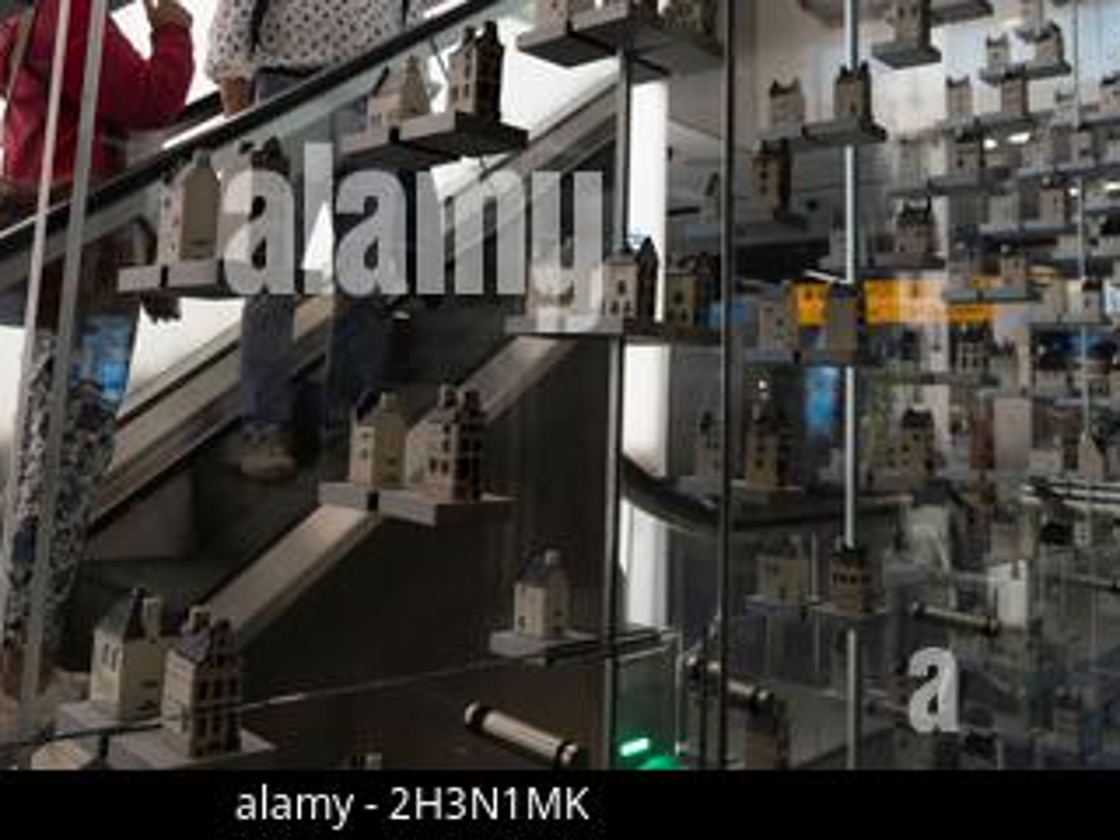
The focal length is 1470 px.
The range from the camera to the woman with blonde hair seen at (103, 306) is 298.6 centimetres.
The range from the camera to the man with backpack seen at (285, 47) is 355.7 centimetres.
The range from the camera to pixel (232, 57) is 354.5 centimetres.
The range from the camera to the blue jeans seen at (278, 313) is 339.8 centimetres.
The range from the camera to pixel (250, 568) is 345.1 centimetres.
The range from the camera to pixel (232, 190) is 295.9 centimetres.
